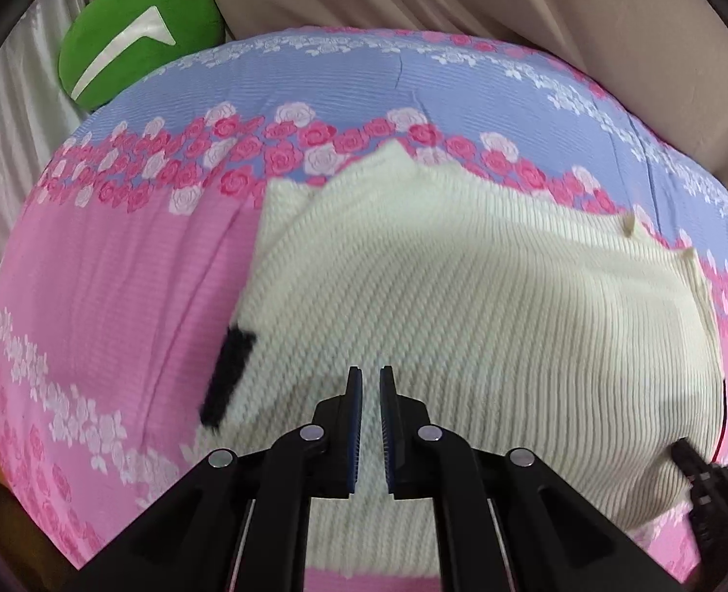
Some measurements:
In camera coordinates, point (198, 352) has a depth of 0.170 metres.
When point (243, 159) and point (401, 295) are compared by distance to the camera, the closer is point (401, 295).
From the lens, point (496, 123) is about 0.240 metres away.
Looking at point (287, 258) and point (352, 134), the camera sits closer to point (287, 258).
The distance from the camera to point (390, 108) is 0.244 metres.
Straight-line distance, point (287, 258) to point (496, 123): 0.246 metres.
